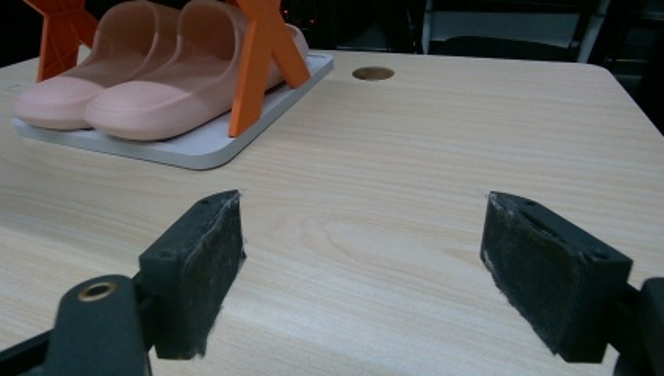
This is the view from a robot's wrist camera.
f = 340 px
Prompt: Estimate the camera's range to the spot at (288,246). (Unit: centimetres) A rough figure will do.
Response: 19 cm

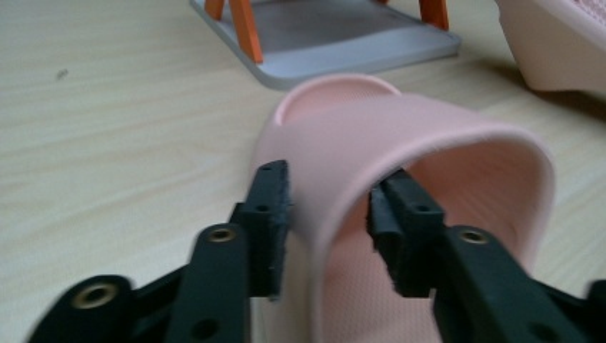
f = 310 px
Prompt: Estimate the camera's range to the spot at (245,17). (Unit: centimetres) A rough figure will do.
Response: 25 cm

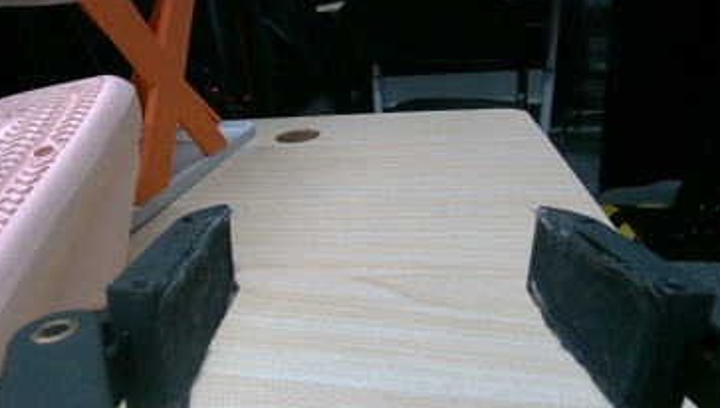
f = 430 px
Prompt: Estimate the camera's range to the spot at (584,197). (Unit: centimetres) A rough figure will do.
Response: 29 cm

